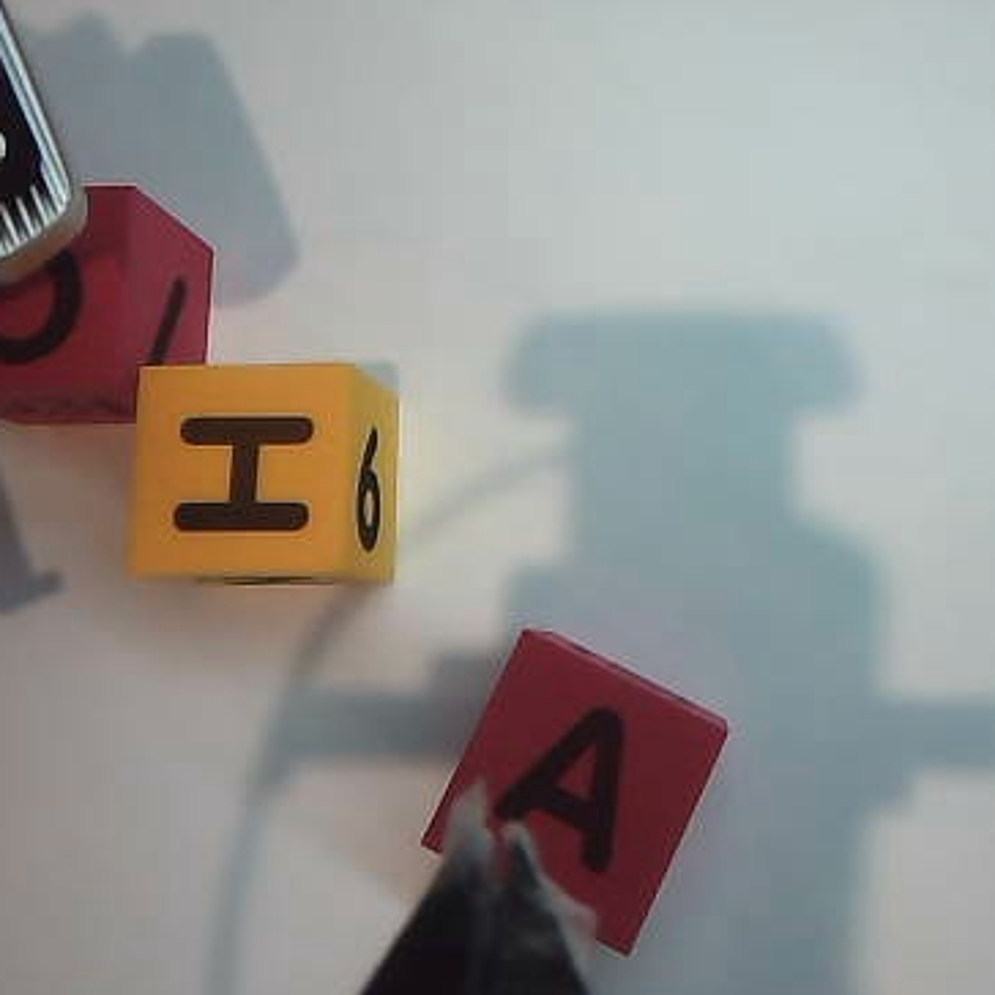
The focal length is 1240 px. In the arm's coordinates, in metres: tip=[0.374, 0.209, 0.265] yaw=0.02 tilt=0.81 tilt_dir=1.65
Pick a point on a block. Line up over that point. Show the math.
Block: at (591, 785)
Spot straight below the gripper: (626, 771)
Offset right in the image ≈ -0.007 m
Offset up in the image ≈ -0.004 m
Image right, in the arm's axes = (cos(yaw), sin(yaw)) = (cos(0.02), sin(0.02)) = (1.000, 0.020)
Image up, in the arm's axes = (-sin(yaw), cos(yaw)) = (-0.020, 1.000)
Move = offset right × image right + offset up × image up = -0.007 × (1.000, 0.020) + (-0.004) × (-0.020, 1.000) = (-0.007, -0.004) m
Target = tip + move = (0.374, 0.209) + (-0.007, -0.004) = (0.367, 0.205) m
Length of the move = √((-0.007)² + (-0.004)²) = 0.008 m
Already lined up (within 0.02 m)? 0.008 < 0.02, so yes
